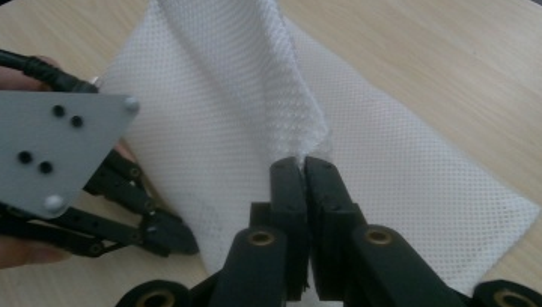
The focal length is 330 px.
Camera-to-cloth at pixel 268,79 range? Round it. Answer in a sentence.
The z-distance from the camera to the cloth at pixel 268,79 is 15 cm.
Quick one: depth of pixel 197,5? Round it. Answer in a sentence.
Pixel 197,5 sits 18 cm from the camera.
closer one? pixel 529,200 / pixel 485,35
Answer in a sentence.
Weighing pixel 529,200 against pixel 485,35 for camera distance, the nearer is pixel 529,200.
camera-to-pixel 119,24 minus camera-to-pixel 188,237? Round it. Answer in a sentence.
Along the depth axis, pixel 119,24 lies beyond pixel 188,237 by 13 cm.
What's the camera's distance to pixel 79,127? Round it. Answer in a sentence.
Seen from the camera, pixel 79,127 lies at a depth of 13 cm.
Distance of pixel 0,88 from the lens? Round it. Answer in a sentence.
The z-distance from the camera to pixel 0,88 is 16 cm.
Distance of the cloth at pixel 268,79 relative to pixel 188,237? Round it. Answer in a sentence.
A straight line from pixel 188,237 to the cloth at pixel 268,79 would be 12 cm long.
